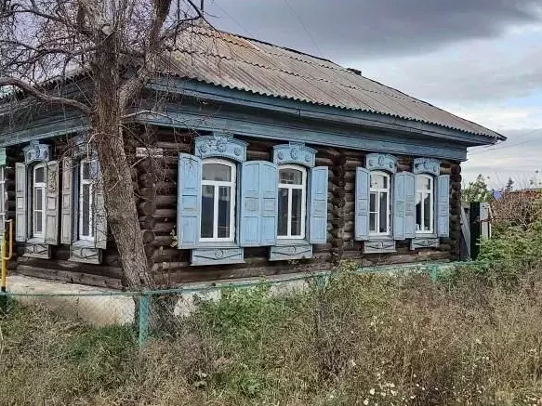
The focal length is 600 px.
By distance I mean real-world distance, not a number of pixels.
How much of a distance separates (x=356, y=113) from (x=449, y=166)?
146 inches

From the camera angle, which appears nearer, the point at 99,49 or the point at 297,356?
the point at 297,356

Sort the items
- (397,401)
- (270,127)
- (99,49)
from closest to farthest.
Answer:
1. (397,401)
2. (99,49)
3. (270,127)

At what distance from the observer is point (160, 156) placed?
7.45m

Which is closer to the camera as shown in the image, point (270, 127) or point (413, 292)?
point (413, 292)

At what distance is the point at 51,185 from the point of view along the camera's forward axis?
32.1ft

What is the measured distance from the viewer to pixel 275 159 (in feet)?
30.8

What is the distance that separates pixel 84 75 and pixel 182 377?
4.12m

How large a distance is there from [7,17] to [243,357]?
4.43 meters

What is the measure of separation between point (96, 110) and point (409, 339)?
3.86 metres

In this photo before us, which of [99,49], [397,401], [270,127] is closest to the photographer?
[397,401]

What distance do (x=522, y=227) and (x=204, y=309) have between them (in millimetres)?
8527

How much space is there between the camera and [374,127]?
1055 centimetres

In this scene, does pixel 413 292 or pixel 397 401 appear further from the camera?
pixel 413 292

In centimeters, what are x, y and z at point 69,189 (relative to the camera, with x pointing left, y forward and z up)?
(299, 941, 19)

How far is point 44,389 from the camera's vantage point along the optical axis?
4455 millimetres

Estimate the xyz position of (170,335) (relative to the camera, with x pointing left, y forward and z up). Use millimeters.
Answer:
(938, 5789, -1263)

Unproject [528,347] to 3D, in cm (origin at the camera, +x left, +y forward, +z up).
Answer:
(-246, 542, -139)

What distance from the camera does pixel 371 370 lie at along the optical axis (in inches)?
172

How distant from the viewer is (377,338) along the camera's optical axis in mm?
4677

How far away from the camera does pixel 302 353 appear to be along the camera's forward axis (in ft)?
16.0

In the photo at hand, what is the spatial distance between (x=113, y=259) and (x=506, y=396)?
574 centimetres

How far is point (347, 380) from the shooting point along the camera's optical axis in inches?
172
